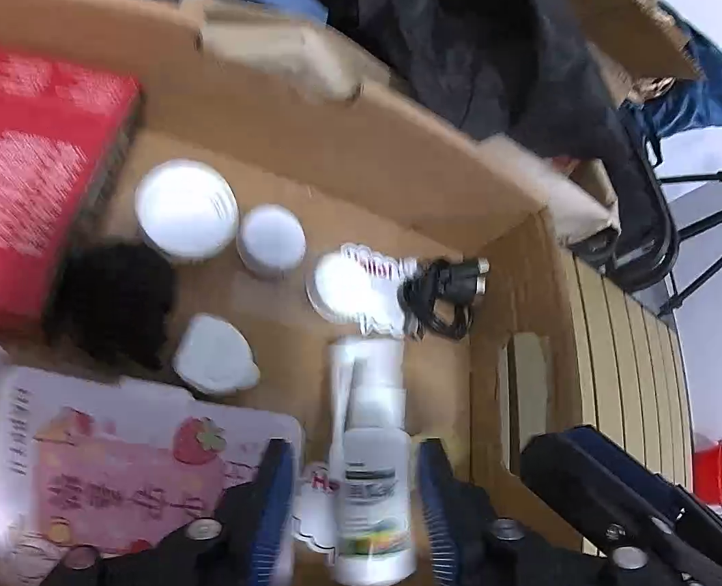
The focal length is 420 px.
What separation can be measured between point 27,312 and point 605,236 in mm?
484

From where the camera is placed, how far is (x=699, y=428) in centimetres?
153.7

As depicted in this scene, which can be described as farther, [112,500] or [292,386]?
[292,386]

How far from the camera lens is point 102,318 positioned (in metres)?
0.111

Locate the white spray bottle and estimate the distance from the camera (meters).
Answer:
(370, 475), 0.133 meters

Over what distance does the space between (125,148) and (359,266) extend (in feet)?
0.391

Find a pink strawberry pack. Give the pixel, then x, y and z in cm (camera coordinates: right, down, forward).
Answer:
[117, 475], at (-7.0, 5.0, 9.8)

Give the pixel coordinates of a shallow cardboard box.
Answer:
(391, 134)

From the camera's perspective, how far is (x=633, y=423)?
1.064 feet

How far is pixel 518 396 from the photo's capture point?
18.1 centimetres

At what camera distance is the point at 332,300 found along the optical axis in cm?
18.0

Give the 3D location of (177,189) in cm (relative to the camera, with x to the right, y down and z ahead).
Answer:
(-6.8, -4.0, 14.4)

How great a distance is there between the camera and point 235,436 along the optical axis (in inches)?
4.75

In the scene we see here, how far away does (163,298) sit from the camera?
0.130 meters

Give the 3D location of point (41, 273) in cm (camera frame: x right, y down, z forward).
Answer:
(-9.1, -0.9, 9.5)

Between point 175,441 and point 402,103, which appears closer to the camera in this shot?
point 175,441

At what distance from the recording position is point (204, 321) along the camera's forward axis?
0.139 metres

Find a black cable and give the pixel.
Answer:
(439, 297)

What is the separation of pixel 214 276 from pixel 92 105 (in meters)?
0.085

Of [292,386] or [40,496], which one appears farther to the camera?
[292,386]

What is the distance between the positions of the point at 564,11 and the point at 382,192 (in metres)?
0.185
